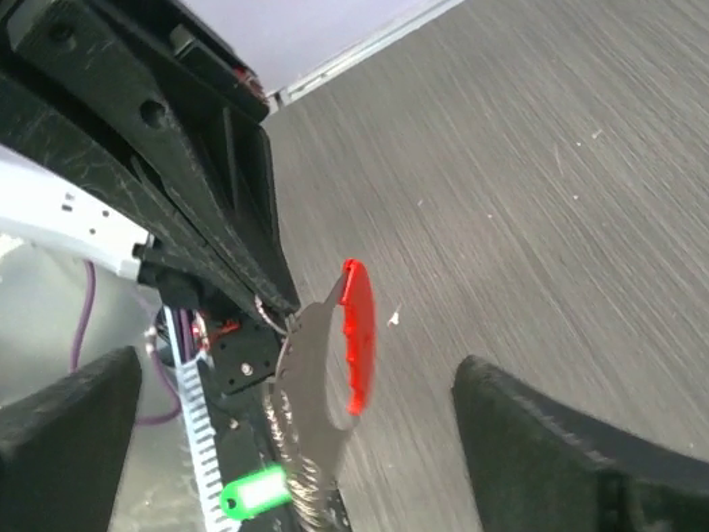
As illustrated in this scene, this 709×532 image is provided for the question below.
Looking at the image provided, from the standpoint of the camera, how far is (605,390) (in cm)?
44.5

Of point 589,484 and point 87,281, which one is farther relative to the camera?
point 87,281

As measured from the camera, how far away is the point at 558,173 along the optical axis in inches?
21.25

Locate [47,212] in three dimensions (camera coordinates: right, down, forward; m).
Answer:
(-0.242, -0.042, 0.444)

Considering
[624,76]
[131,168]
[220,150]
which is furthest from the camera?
[624,76]

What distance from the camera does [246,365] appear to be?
54.6cm

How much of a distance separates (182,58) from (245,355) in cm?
39.5

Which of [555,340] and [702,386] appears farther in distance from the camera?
[555,340]

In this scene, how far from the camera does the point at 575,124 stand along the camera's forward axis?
55.7 centimetres

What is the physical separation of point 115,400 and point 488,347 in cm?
39.9

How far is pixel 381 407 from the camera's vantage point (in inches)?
19.53

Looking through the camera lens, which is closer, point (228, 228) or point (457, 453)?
point (228, 228)

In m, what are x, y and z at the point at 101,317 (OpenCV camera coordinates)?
(-0.294, 0.060, 0.654)

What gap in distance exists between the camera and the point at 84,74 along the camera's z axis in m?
0.165

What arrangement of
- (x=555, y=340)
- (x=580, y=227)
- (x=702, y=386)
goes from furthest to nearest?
(x=580, y=227), (x=555, y=340), (x=702, y=386)

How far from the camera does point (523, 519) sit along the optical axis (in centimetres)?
10.3

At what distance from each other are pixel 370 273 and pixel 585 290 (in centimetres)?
18.6

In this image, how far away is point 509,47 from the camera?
62.5cm

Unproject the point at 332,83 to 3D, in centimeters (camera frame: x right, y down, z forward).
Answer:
(-2.7, -21.4, 69.6)

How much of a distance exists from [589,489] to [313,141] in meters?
0.613

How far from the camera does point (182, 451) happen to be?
0.539 m

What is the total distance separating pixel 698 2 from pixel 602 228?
0.813 ft

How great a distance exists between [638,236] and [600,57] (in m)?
0.197
